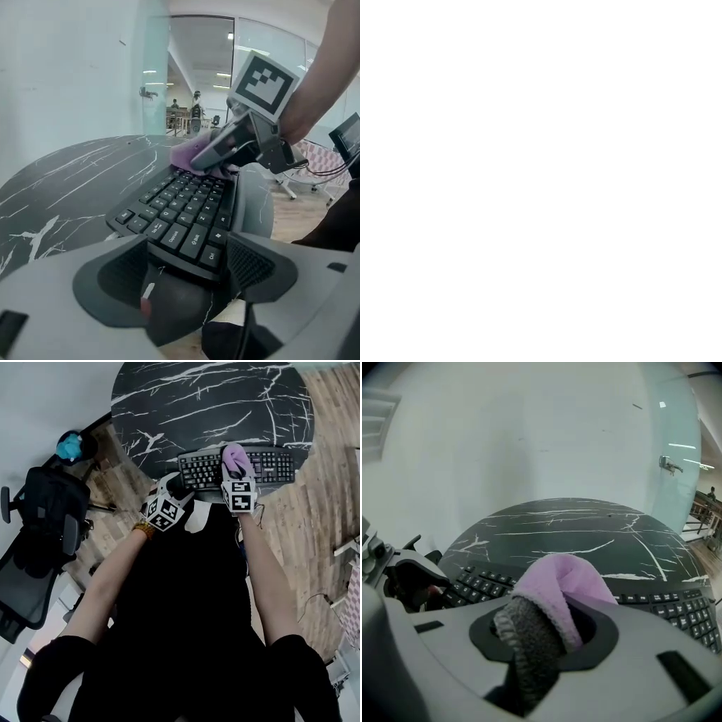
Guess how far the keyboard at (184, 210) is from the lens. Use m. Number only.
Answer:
0.14
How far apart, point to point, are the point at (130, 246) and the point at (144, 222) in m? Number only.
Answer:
0.05
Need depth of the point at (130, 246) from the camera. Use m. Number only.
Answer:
0.07
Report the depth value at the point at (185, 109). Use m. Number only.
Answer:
3.05
